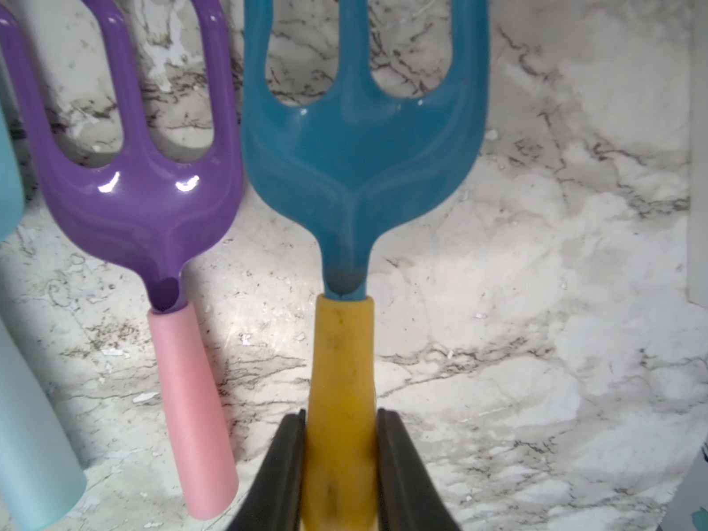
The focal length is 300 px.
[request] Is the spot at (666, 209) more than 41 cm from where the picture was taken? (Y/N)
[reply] N
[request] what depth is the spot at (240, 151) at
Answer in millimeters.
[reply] 109 mm
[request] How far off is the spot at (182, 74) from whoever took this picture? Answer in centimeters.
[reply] 10.2 cm
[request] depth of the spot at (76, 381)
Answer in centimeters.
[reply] 12.9 cm
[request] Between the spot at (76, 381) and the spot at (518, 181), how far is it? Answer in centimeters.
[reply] 22.1 cm
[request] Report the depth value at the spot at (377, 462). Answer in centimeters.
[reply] 7.9 cm
